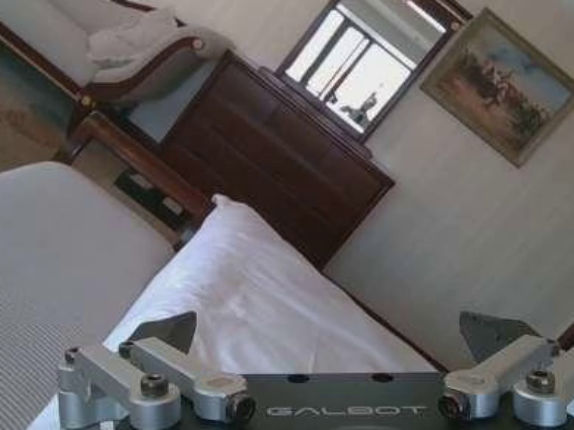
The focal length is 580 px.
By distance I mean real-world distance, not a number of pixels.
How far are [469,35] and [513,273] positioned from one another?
5.025 ft

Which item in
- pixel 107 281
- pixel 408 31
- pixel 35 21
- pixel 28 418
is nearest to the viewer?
pixel 28 418

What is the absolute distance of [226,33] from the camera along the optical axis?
11.644 feet

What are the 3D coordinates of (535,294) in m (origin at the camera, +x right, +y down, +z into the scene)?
(1.608, 0.513, 3.729)

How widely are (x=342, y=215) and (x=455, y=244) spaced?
3.021 feet

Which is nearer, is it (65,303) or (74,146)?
(65,303)

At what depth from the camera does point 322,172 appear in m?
3.204

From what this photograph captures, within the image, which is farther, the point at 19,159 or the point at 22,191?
the point at 19,159

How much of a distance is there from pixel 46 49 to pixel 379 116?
192.0 centimetres

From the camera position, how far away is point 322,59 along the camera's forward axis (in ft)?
11.514

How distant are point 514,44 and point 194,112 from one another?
1.947 metres

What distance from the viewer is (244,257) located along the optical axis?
1.458 metres

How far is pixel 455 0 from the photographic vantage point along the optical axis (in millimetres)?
3350

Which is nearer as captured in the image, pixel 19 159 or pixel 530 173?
pixel 19 159

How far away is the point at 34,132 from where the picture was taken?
2822 millimetres

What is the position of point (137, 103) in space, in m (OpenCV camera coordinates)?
(-0.895, -0.670, 3.454)

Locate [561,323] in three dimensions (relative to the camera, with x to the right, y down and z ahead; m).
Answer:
(1.791, 0.708, 3.754)

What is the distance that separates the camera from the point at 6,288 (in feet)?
3.466

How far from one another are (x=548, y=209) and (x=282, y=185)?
1.717m

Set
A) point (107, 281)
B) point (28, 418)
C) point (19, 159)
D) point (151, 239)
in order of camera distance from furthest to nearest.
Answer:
point (19, 159), point (151, 239), point (107, 281), point (28, 418)

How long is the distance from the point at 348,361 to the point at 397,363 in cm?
27.5

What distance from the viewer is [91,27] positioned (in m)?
3.442

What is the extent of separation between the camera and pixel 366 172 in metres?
3.183
